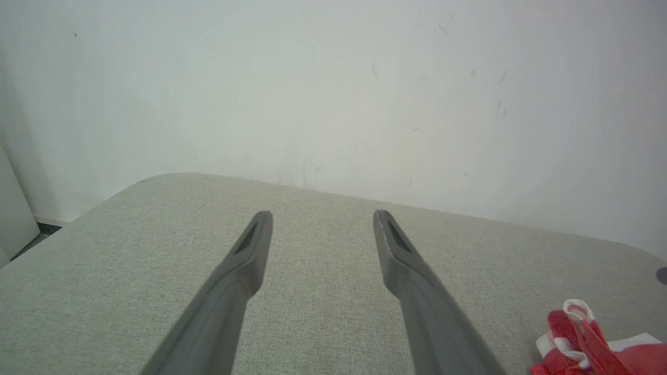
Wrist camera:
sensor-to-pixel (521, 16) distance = 464 mm.
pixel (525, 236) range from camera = 438 mm.
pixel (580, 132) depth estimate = 557 mm.
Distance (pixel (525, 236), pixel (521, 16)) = 415 mm.
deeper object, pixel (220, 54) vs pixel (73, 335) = Pixel (220, 54).
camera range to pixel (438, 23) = 480 mm.
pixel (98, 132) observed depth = 626 mm.
